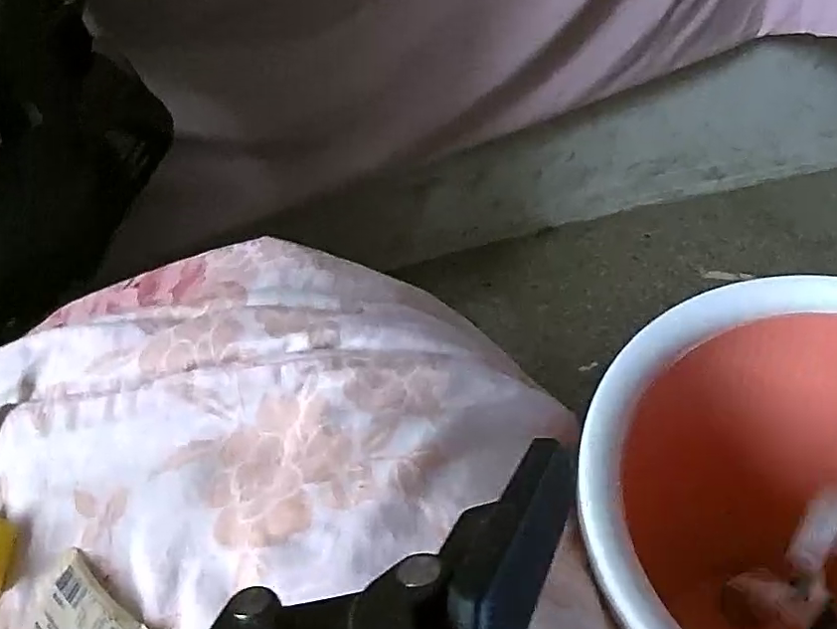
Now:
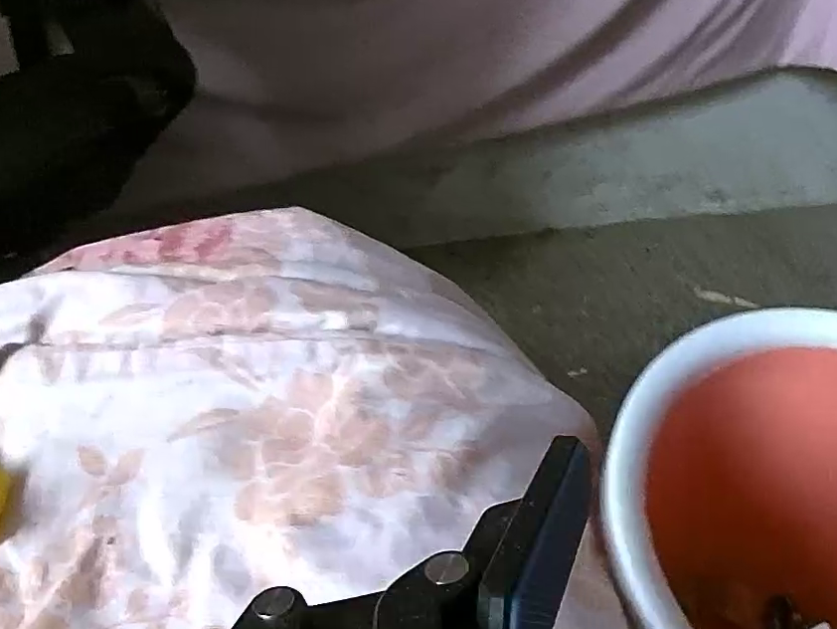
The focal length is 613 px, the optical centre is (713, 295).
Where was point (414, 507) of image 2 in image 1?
[374, 515]
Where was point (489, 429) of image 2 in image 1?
[450, 432]
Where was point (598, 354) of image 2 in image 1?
[607, 346]
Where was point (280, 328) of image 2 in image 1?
[247, 357]
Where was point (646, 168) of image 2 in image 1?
[637, 156]
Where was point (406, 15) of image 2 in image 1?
[374, 35]
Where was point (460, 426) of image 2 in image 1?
[419, 432]
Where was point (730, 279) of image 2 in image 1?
[733, 255]
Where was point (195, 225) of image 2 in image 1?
[170, 268]
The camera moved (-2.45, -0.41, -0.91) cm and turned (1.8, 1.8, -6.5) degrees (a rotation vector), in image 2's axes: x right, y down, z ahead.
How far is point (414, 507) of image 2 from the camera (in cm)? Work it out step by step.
Match in image 1: (374, 515)
Lens distortion: too large to triangulate
Depth ≈ 16.1 cm
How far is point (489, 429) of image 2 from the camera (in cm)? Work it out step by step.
Match in image 1: (450, 432)
Lens distortion: too large to triangulate
Depth ≈ 20.2 cm
